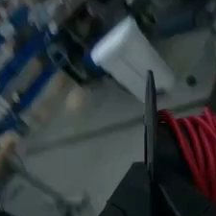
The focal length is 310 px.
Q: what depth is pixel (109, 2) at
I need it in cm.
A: Depth: 341 cm.
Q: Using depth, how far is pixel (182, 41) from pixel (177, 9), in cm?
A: I get 99 cm.
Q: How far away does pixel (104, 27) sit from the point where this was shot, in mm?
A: The camera is 3526 mm from pixel (104, 27).
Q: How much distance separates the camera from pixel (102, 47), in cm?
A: Pixel (102, 47) sits about 253 cm away.
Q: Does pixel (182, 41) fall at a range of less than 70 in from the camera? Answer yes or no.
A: no
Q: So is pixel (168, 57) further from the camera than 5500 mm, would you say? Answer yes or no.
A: no
